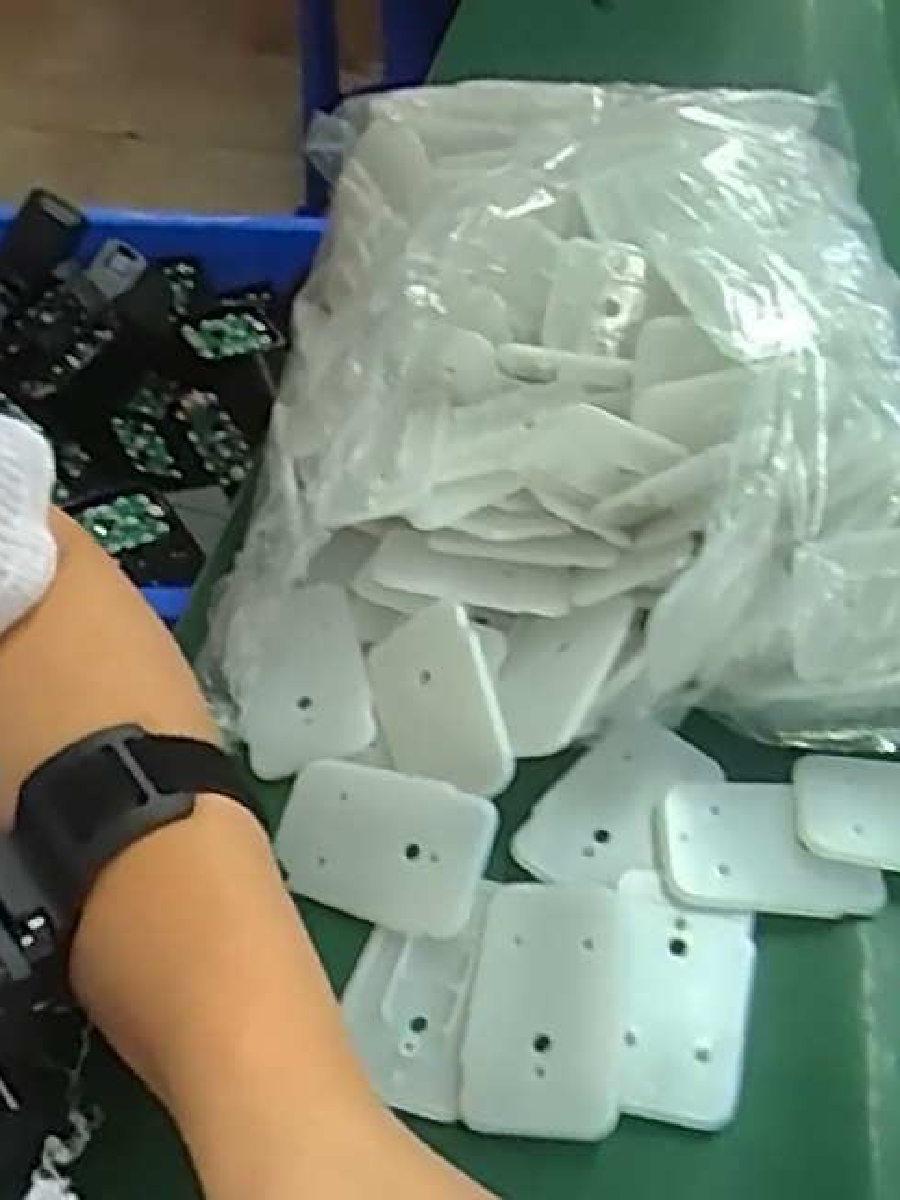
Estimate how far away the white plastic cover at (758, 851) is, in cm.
33.6
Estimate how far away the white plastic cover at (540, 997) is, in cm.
30.5
